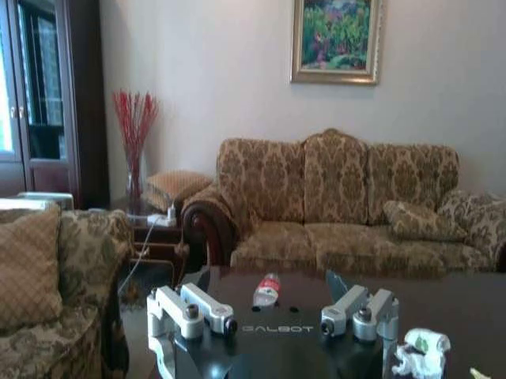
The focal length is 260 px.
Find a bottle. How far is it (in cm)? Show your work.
Position in the image: (269, 290)
Edge pixels: (254, 291), (280, 291)
Span in pixels = 280 - 254 = 26 px
Real span ≈ 8.9 cm
Depth = focal length * real span / span in pixels = 260 * 8.9 / 26 = 89.0 cm
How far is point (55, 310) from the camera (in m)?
0.92
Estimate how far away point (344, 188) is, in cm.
212.5
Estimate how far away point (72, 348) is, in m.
0.84
